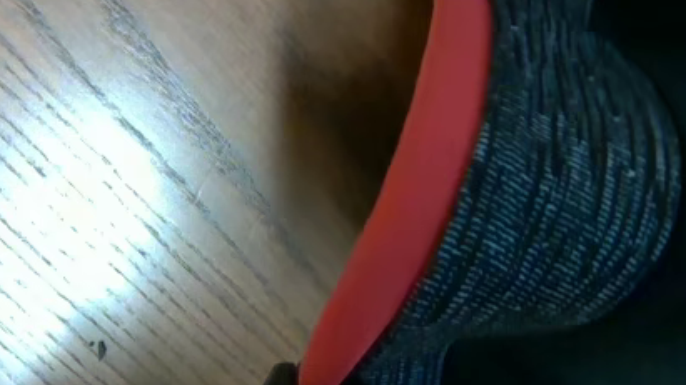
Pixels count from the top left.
the depth at the point at (231, 85)?

154 mm

the depth at the point at (57, 34)?

143 mm

the depth at the point at (319, 160)?

164 mm

